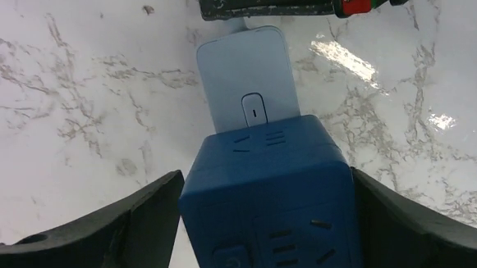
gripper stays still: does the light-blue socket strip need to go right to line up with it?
yes
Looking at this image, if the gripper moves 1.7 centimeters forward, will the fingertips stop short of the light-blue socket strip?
yes
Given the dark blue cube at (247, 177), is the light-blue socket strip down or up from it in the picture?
up
